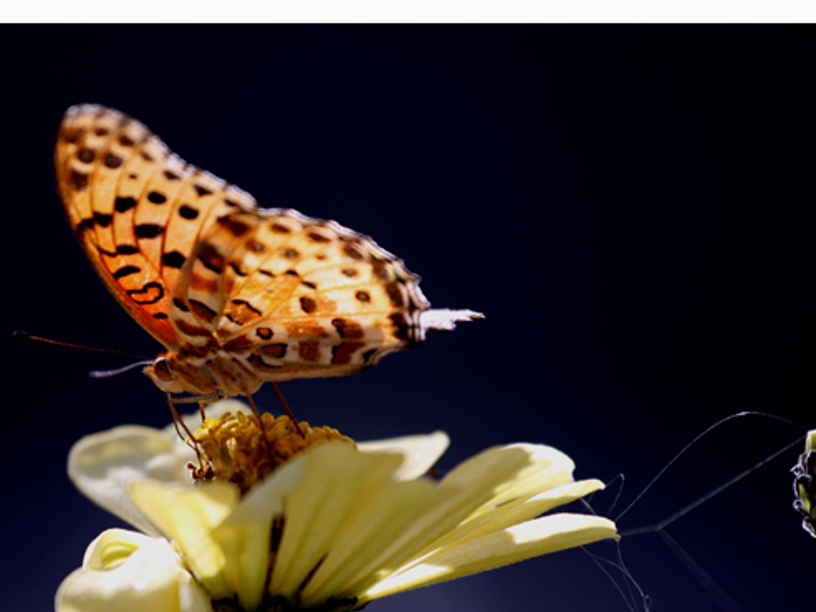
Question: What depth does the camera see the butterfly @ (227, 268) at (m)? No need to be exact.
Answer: Maybe 0.18 m.

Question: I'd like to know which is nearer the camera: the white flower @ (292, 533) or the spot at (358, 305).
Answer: That would be the white flower @ (292, 533).

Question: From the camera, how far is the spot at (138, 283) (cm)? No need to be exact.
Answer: Looks like 19 cm.

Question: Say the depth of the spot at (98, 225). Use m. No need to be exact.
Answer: Maybe 0.19 m.

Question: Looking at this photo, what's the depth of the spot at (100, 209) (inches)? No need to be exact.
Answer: It's 7 in away.

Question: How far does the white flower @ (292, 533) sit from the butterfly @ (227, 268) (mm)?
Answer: The distance is about 50 mm.

